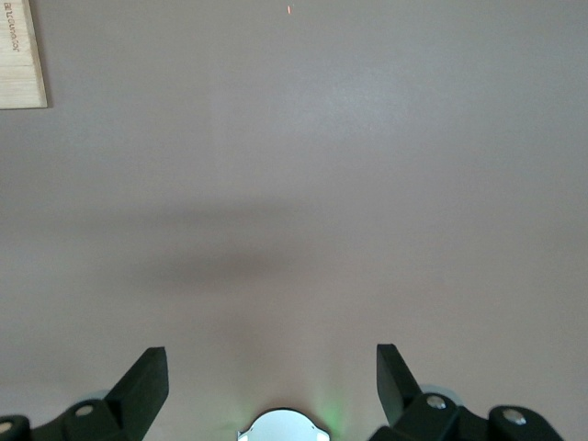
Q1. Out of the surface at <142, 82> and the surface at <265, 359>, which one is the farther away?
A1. the surface at <265, 359>

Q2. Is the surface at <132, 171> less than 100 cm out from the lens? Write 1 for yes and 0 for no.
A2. 1

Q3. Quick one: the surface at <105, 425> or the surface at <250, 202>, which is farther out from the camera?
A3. the surface at <250, 202>

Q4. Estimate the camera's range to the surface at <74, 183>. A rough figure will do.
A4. 63 cm

